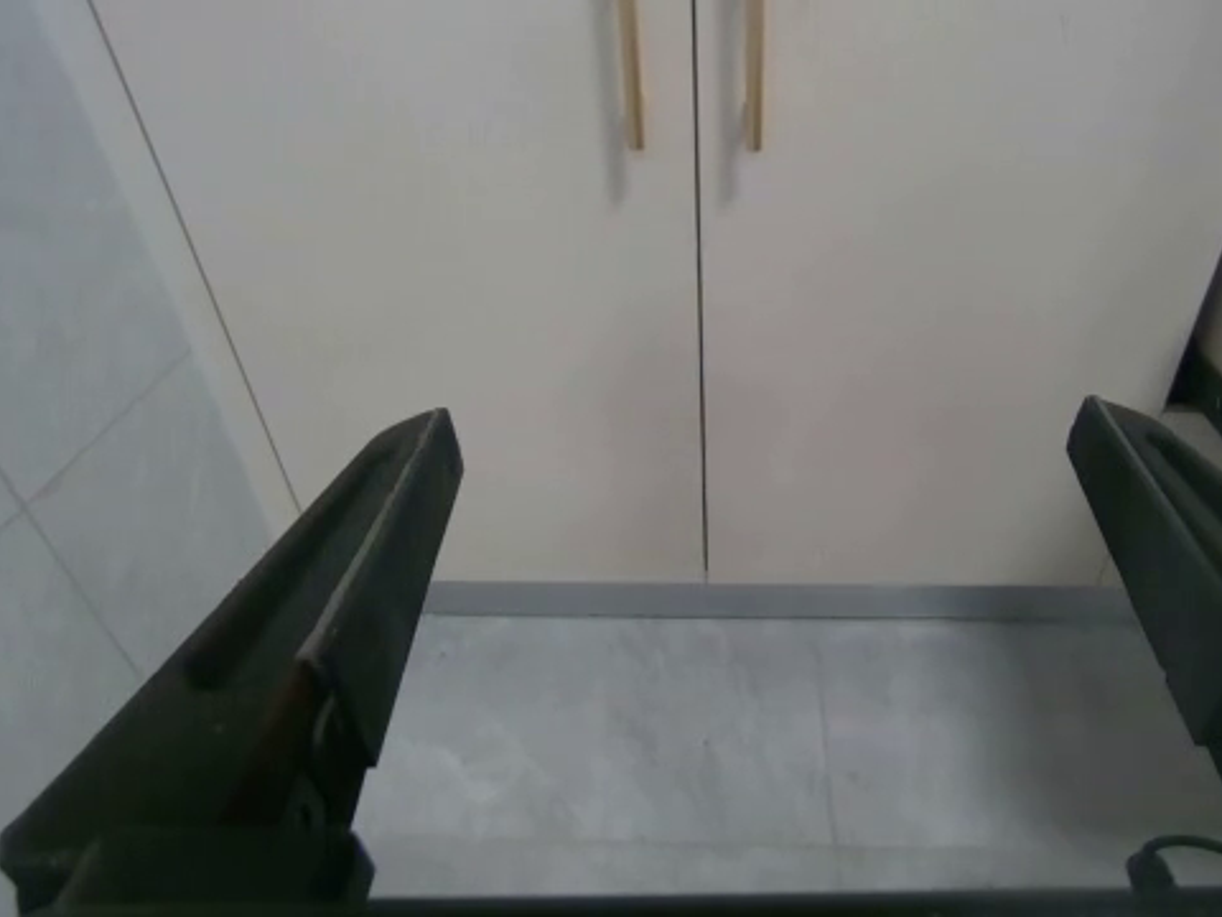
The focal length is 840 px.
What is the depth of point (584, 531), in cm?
84.9
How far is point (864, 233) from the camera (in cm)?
63.6
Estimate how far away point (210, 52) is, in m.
0.56
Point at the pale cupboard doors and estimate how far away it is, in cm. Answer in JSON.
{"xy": [688, 281], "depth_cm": 66.7}
